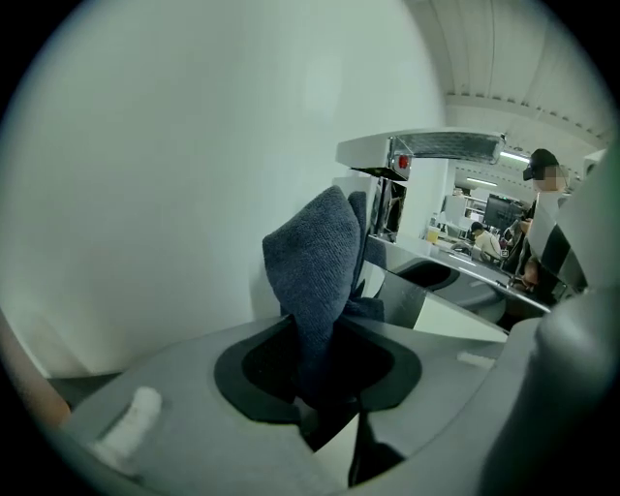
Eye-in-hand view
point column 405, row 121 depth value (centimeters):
25.9
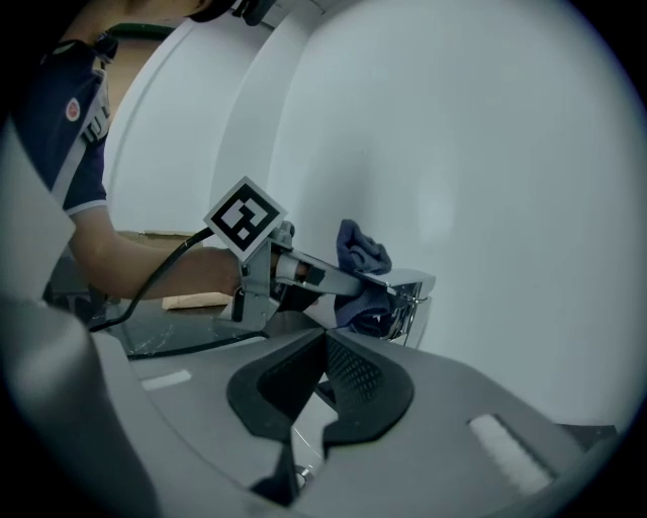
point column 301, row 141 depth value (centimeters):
39.9
